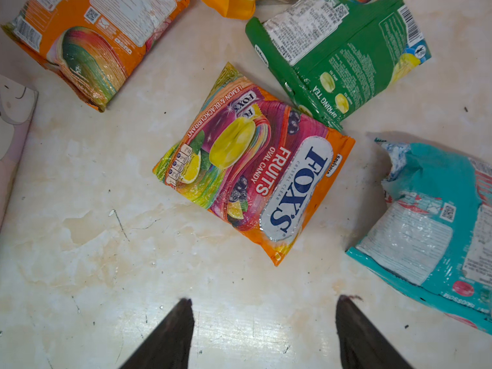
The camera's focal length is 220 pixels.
hey, in this photo is the orange corn-chip packet at (89,39) on the left or right side of the teal packet at (430,247)? Answer: left
Compared to the orange corn-chip packet at (89,39), which way vertically is the teal packet at (430,247) in the image, down or up? Answer: down
So if the arm pushes the gripper 0.1 m forward, do the fingertips end up past the orange corn-chip packet at (89,39) or not? Answer: nope
